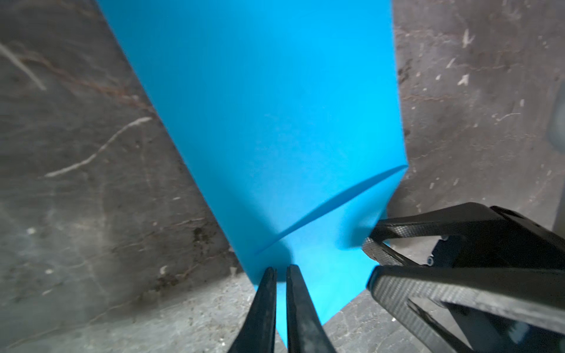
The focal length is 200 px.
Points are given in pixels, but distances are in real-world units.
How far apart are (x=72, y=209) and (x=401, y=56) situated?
153mm

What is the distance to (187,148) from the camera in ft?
0.233

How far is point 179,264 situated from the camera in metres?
0.083

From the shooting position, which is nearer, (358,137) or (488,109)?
(358,137)

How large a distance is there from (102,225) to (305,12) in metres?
0.101

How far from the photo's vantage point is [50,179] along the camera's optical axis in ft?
0.194

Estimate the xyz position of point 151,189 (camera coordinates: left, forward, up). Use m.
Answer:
(0.047, 0.072, -0.007)

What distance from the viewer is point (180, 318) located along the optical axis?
0.091 meters

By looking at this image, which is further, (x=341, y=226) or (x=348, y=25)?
(x=341, y=226)

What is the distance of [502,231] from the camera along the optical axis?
11.0cm

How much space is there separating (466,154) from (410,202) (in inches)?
2.77

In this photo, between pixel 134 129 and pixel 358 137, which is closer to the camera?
pixel 134 129

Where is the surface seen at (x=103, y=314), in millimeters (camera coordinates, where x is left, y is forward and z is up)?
(69, 76, -53)

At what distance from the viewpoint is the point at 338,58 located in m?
0.083

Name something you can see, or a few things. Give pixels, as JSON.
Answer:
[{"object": "paper", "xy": [275, 122]}]

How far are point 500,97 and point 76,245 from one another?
28.1 cm

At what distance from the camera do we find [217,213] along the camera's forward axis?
8.2 centimetres

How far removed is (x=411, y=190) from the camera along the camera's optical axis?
0.144m
